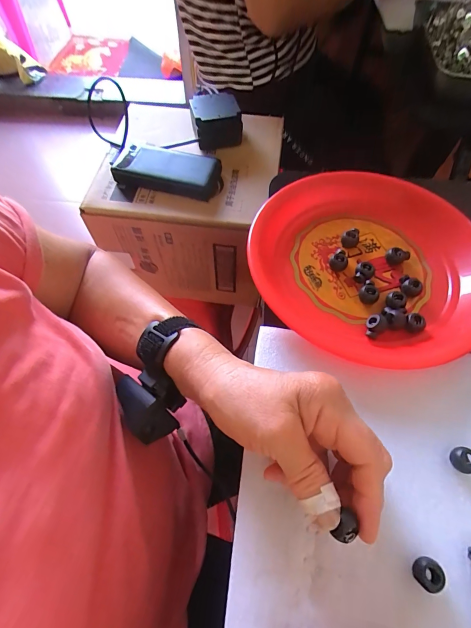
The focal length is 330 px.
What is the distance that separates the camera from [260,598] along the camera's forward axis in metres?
0.210

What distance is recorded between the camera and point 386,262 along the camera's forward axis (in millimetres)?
336

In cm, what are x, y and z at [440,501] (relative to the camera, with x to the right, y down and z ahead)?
(14.6, 13.4, 23.5)

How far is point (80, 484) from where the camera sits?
0.696 ft

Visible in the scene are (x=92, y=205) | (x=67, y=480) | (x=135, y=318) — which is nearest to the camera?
(x=67, y=480)

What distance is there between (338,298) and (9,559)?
0.295m

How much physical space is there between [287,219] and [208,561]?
430mm

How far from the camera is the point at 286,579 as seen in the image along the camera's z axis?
216 mm

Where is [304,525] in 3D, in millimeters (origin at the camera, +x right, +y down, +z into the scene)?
(48, 147, 231)

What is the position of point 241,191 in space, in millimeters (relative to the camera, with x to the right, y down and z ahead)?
(9, -184, 494)

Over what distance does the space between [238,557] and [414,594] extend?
112 millimetres

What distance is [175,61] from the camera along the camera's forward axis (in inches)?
59.75

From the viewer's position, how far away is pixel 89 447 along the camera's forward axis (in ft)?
0.742

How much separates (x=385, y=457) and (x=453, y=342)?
13.0cm

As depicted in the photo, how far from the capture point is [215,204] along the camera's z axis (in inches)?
19.19

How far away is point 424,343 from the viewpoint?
285 mm

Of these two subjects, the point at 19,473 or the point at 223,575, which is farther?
the point at 223,575

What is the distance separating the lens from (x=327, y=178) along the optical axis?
0.378 m

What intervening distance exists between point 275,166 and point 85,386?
0.420 meters

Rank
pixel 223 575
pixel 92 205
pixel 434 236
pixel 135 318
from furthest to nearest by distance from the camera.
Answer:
pixel 92 205
pixel 223 575
pixel 434 236
pixel 135 318

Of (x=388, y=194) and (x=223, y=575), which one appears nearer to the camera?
(x=388, y=194)

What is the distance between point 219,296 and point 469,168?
20.40 inches

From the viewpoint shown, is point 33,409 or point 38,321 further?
point 38,321
